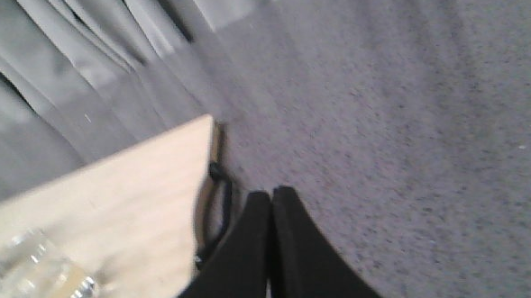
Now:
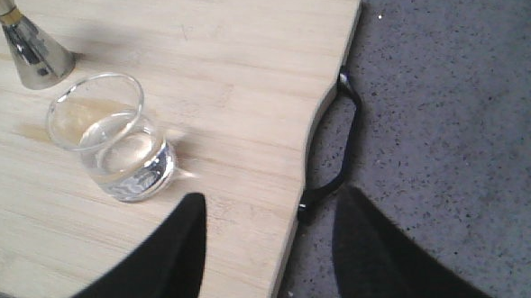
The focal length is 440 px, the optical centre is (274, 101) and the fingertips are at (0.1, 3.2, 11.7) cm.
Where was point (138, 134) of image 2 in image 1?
[58, 278]
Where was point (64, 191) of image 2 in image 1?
out of view
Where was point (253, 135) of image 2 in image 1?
[153, 236]
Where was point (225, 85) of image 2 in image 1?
[128, 219]
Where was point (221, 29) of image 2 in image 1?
[120, 187]
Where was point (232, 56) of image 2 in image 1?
[130, 198]
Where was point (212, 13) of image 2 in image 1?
[111, 181]
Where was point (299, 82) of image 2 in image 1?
[181, 187]
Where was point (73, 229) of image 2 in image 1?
out of view
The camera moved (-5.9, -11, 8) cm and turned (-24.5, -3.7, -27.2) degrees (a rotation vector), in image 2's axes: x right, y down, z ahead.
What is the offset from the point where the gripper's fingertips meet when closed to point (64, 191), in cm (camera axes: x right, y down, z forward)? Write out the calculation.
Same point in image 1: out of view, so can't triangulate
Depth by eye ≈ 25.4 cm
Right of the camera ≈ -12.0 cm
Down from the camera ≈ 5.1 cm
Offset = (right, down, depth) - fingertips = (-12.0, 5.1, 25.4) - (0.1, 3.2, 11.7) = (-12.1, 1.9, 13.7) cm
Between the fingers? no
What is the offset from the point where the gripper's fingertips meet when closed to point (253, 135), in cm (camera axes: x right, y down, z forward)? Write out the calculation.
Same point in image 1: (153, 236)
Lens distortion: small
With the camera's turn undone = (153, 236) rotated by (24.5, 3.7, 27.2) degrees = (181, -12)
Disparity in y = -12 - 135 = -147 px
Pixels from centre = -12 - 101 = -113 px
Depth = (focal length × move down - pixels from centre × move ahead) / disparity = (440 × (-11) - (-113) × 8) / (-147) = (-4840 - (-904)) / (-147) = -3936 / (-147) = 26.8 cm
Right of the camera = (x - centre x) × depth / focal length = (253 - 274) × 26.8 / 440 = -1.3 cm
Down from the camera = (y - centre y) × depth / focal length = (135 - 101) × 26.8 / 440 = 2.1 cm
Offset = (right, down, depth) - fingertips = (-1.3, 2.1, 26.8) - (0.1, 3.2, 11.7) = (-1.4, -1.1, 15.1) cm
Between the fingers? no
